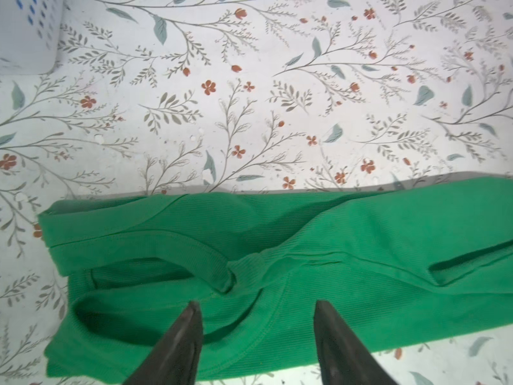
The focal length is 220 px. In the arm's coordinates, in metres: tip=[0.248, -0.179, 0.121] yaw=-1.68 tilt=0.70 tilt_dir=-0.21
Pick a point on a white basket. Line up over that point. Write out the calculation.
White basket: at (14, 27)
Spot straight below the gripper: (250, 283)
Gap right in the picture: about -0.196 m
Gap up in the picture: about 0.193 m
Picture right, in the arm's axes = (cos(yaw), sin(yaw)) = (cos(-1.68), sin(-1.68)) = (-0.109, -0.994)
Picture up, in the arm's axes = (-sin(yaw), cos(yaw)) = (0.994, -0.109)
Move = gap right * picture right + gap up * picture up = -0.196 * (-0.109, -0.994) + 0.193 * (0.994, -0.109) = (0.213, 0.174) m
Target = tip + move = (0.248, -0.179) + (0.213, 0.174) = (0.461, -0.005) m
Length of the move = sqrt(0.213^2 + 0.174^2) = 0.275 m
Lined up to begin with (within 0.02 m)? 0.275 >= 0.02, so no
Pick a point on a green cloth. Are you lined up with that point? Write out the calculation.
Green cloth: at (435, 262)
Spot straight below the gripper: (250, 283)
Gap right in the picture: about 0.186 m
Gap up in the picture: about 0.011 m
Picture right, in the arm's axes = (cos(yaw), sin(yaw)) = (cos(-1.68), sin(-1.68)) = (-0.109, -0.994)
Picture up, in the arm's axes = (-sin(yaw), cos(yaw)) = (0.994, -0.109)
Move = gap right * picture right + gap up * picture up = 0.186 * (-0.109, -0.994) + 0.011 * (0.994, -0.109) = (-0.009, -0.186) m
Target = tip + move = (0.248, -0.179) + (-0.009, -0.186) = (0.239, -0.365) m
Length of the move = sqrt((-0.009)^2 + (-0.186)^2) = 0.186 m
Lined up (within 0.02 m)? 0.186 >= 0.02, so no
